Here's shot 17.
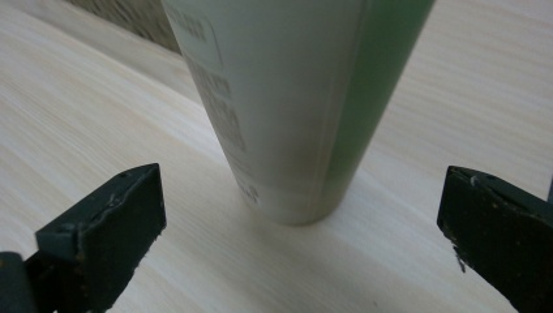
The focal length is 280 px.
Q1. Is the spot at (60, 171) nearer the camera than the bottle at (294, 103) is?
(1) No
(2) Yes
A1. 1

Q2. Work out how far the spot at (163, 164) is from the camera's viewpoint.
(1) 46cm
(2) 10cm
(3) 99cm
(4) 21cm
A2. 4

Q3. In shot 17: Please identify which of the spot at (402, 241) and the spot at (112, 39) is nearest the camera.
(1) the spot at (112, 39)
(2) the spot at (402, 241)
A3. 2

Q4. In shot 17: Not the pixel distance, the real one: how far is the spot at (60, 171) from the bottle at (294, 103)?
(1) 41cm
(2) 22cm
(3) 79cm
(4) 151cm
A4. 2

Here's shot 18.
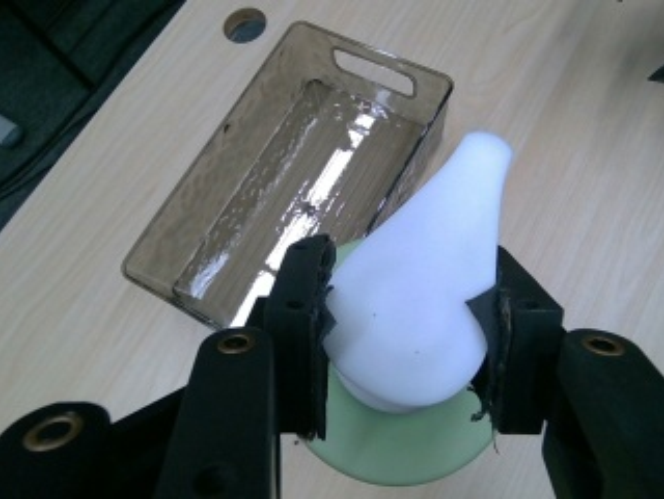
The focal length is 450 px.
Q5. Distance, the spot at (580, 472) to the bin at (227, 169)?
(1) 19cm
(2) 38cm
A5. 2

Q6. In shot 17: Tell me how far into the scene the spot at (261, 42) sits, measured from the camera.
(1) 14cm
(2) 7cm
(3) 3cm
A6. 2

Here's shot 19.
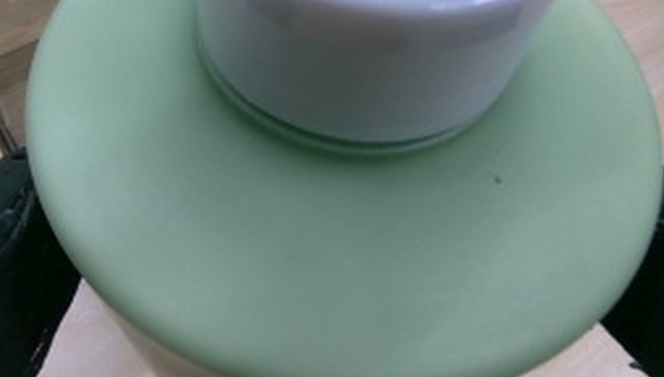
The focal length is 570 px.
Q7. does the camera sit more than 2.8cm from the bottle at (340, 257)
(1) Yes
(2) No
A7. 1

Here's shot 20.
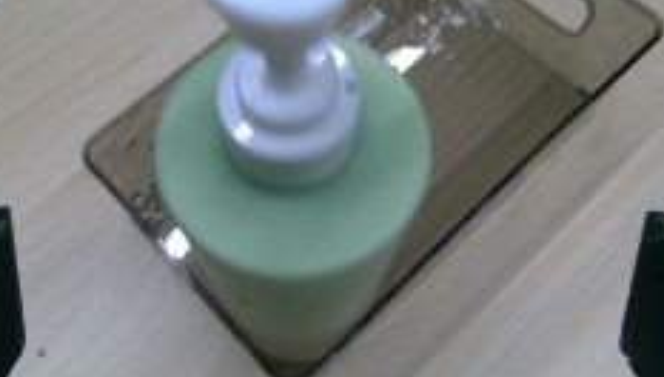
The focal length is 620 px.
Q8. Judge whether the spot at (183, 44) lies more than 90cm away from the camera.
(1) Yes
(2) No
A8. 2

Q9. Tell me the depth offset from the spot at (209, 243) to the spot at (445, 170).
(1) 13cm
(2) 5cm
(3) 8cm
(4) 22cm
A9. 4

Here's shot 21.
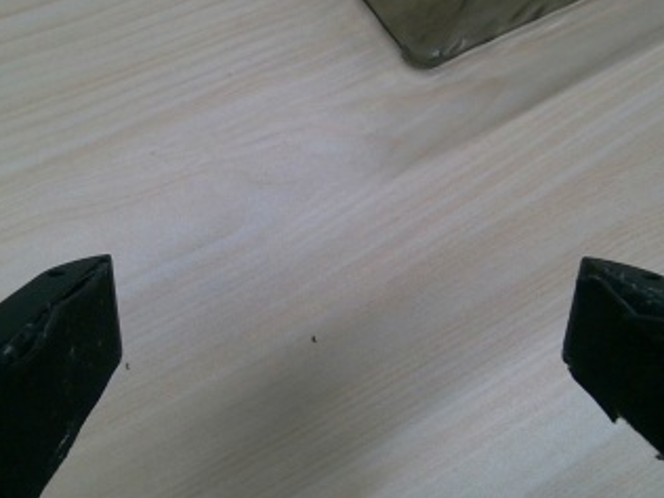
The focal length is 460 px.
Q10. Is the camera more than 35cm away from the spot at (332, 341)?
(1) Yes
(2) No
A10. 2

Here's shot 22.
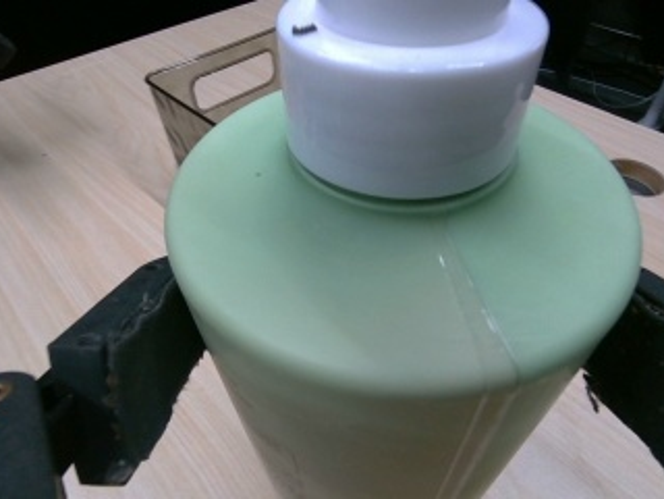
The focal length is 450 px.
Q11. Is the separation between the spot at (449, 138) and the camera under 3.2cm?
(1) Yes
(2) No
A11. 2

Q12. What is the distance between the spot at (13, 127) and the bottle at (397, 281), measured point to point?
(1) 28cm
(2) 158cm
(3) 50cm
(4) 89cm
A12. 3

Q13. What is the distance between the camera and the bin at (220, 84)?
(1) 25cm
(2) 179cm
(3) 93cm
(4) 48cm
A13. 4

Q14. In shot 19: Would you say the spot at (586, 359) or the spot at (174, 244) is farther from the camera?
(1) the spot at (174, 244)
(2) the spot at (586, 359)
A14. 2

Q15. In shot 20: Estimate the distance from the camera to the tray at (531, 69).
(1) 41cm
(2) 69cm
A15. 1

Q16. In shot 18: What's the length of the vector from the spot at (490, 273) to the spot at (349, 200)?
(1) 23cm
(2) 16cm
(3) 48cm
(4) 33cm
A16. 4

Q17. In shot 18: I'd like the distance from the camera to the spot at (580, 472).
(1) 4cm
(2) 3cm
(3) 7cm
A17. 3

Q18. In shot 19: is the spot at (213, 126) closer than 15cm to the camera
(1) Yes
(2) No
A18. 1

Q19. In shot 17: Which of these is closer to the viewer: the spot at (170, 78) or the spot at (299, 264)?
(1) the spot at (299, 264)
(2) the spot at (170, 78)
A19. 1

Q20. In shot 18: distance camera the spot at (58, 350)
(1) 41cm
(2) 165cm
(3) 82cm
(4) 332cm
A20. 1

